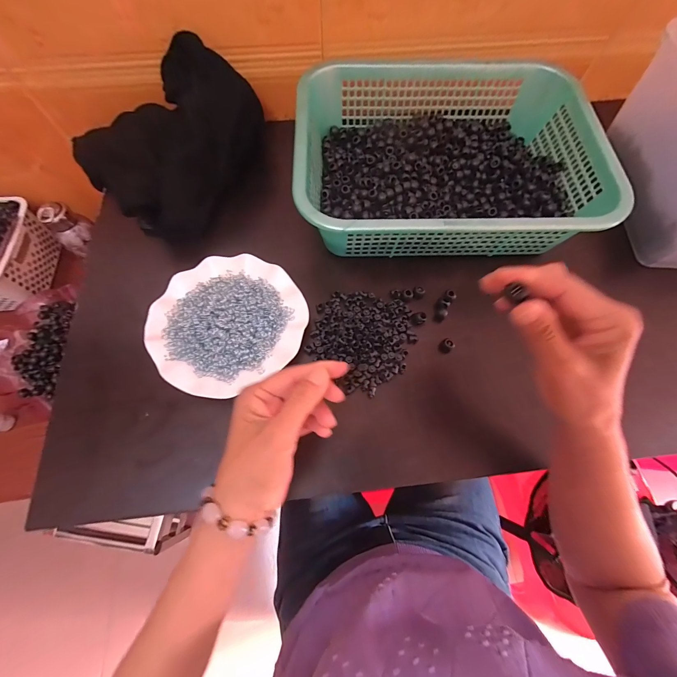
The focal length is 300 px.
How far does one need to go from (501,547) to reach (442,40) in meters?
0.795

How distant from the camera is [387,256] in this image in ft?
1.392

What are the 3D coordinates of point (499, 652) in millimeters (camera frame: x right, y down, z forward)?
(109, 211, 204)

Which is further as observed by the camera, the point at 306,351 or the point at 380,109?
the point at 380,109

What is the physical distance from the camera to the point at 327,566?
1.366 feet

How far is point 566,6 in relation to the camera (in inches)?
16.70

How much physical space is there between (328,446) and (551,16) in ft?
2.233

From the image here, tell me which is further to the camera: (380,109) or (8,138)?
(8,138)

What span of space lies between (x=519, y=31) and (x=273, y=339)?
60.1 centimetres

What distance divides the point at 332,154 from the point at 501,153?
0.256 m

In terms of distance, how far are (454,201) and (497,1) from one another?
27.6 cm

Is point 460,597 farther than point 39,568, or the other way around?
point 39,568

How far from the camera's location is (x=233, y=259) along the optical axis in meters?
0.403

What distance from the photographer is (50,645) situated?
98.6cm

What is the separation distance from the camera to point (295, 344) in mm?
366

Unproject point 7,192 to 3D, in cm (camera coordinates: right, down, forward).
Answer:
(-65.2, -28.8, 59.6)

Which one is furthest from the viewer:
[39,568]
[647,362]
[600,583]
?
[39,568]

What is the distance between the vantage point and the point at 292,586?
423 millimetres

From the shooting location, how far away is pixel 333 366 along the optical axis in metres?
0.250

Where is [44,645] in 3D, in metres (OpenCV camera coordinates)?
(-0.946, 0.991, 0.975)

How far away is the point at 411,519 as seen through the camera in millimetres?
461

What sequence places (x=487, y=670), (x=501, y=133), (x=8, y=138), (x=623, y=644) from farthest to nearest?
(x=8, y=138)
(x=501, y=133)
(x=623, y=644)
(x=487, y=670)

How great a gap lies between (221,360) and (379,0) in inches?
20.09
